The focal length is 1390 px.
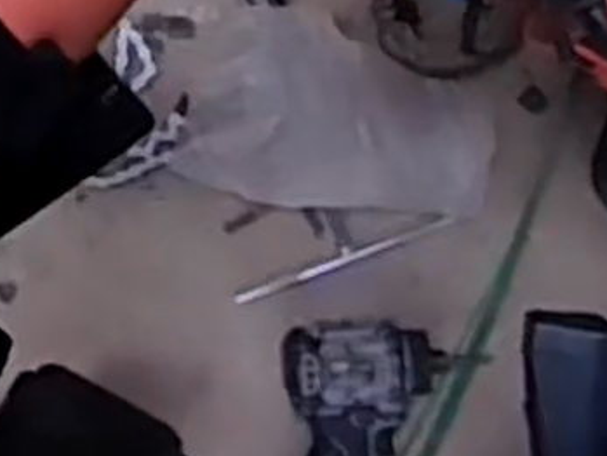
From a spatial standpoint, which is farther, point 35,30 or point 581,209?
point 581,209

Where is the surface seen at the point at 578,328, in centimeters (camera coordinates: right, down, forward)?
(9.6, 3.5, 50.8)

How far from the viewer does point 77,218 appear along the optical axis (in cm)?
107.6

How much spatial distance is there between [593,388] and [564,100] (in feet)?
2.067

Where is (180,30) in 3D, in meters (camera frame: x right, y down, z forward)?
(-0.095, -0.152, 1.063)

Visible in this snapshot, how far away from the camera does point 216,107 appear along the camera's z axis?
1065 millimetres

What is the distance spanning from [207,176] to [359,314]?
0.514 feet

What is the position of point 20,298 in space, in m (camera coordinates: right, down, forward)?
(-0.220, 0.055, 1.072)

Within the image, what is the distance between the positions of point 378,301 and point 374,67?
0.590ft

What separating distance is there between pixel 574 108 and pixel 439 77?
11.1cm

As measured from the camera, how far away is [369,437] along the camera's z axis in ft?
3.491

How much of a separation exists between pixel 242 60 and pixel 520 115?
0.737 feet

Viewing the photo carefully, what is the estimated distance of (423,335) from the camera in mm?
1077

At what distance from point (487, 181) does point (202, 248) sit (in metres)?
0.227

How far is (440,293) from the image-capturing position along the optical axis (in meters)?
1.088

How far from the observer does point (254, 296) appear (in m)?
1.089

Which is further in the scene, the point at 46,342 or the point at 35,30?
the point at 46,342

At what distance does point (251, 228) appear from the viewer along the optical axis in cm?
108.3

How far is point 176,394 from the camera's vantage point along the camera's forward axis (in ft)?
3.597

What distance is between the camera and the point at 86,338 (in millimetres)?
1087
